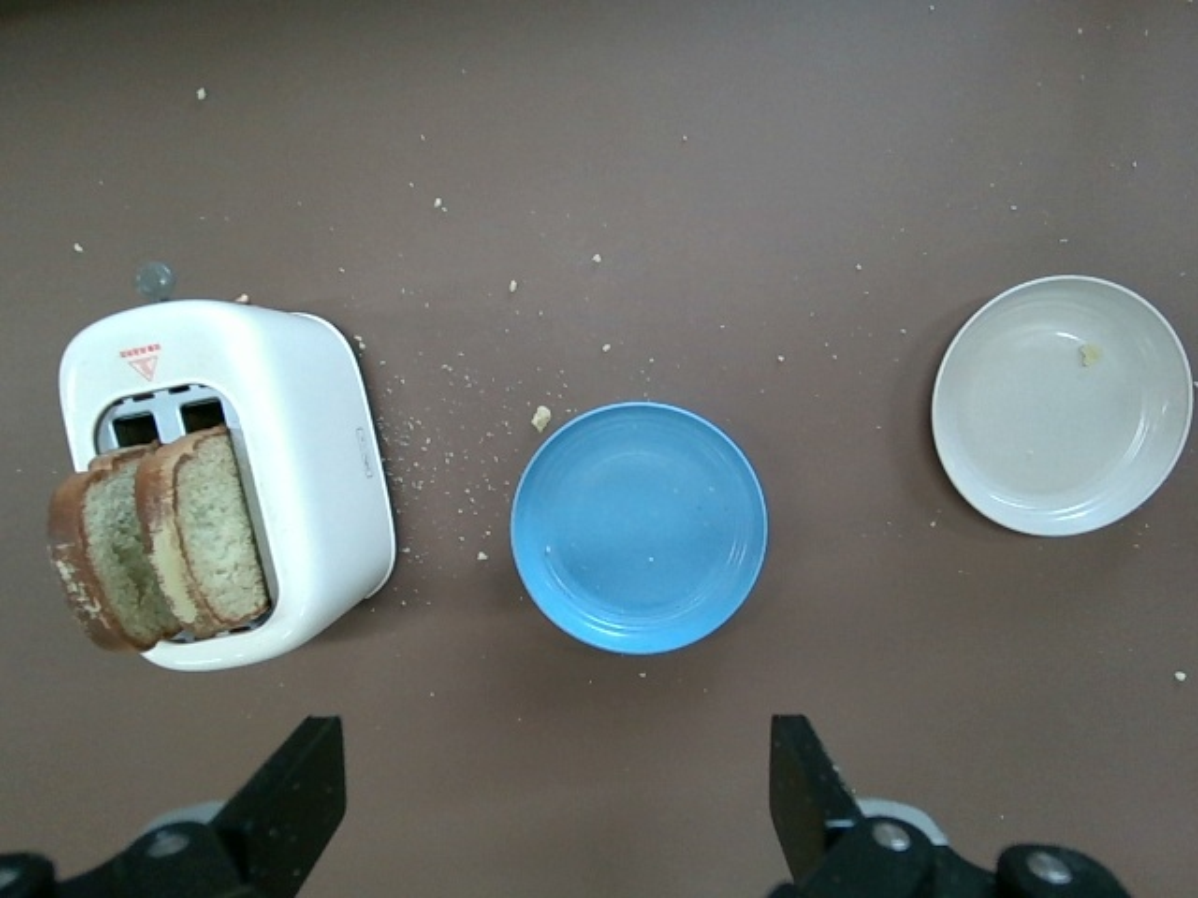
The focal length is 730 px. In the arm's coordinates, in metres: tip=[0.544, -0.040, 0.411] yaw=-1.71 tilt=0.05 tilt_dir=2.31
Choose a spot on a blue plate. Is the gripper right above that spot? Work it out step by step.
Blue plate: pixel (639, 509)
Going straight down, the gripper lands at: (608, 470)
Gap right in the image ≈ 0.024 m
Gap up in the image ≈ -0.033 m
Image right, in the arm's axes = (cos(yaw), sin(yaw)) = (cos(-1.71), sin(-1.71)) = (-0.139, -0.990)
Image up, in the arm's axes = (-sin(yaw), cos(yaw)) = (0.990, -0.139)
Move = gap right × image right + gap up × image up = 0.024 × (-0.139, -0.990) + (-0.033) × (0.990, -0.139) = (-0.036, -0.019) m
Target = tip + move = (0.544, -0.040) + (-0.036, -0.019) = (0.508, -0.059) m
Distance to move = √((-0.036)² + (-0.019)²) = 0.041 m
Lined up (within 0.02 m)? 0.041 ≥ 0.02, so no
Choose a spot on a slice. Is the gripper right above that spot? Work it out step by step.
Slice: pixel (98, 550)
Going straight down, the gripper lands at: (608, 470)
Gap right in the image ≈ -0.254 m
Gap up in the image ≈ -0.005 m
Image right, in the arm's axes = (cos(yaw), sin(yaw)) = (cos(-1.71), sin(-1.71)) = (-0.139, -0.990)
Image up, in the arm's axes = (-sin(yaw), cos(yaw)) = (0.990, -0.139)
Move = gap right × image right + gap up × image up = -0.254 × (-0.139, -0.990) + (-0.005) × (0.990, -0.139) = (0.030, 0.252) m
Target = tip + move = (0.544, -0.040) + (0.030, 0.252) = (0.574, 0.212) m
Distance to move = √(0.030² + 0.252²) = 0.254 m
Lined up (within 0.02 m)? 0.254 ≥ 0.02, so no
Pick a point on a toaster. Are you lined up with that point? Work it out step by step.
Toaster: pixel (160, 373)
Going straight down, the gripper lands at: (608, 470)
Gap right in the image ≈ -0.254 m
Gap up in the image ≈ 0.084 m
Image right, in the arm's axes = (cos(yaw), sin(yaw)) = (cos(-1.71), sin(-1.71)) = (-0.139, -0.990)
Image up, in the arm's axes = (-sin(yaw), cos(yaw)) = (0.990, -0.139)
Move = gap right × image right + gap up × image up = -0.254 × (-0.139, -0.990) + 0.084 × (0.990, -0.139) = (0.118, 0.240) m
Target = tip + move = (0.544, -0.040) + (0.118, 0.240) = (0.662, 0.200) m
Distance to move = √(0.118² + 0.240²) = 0.267 m
Lined up (within 0.02 m)? 0.267 ≥ 0.02, so no
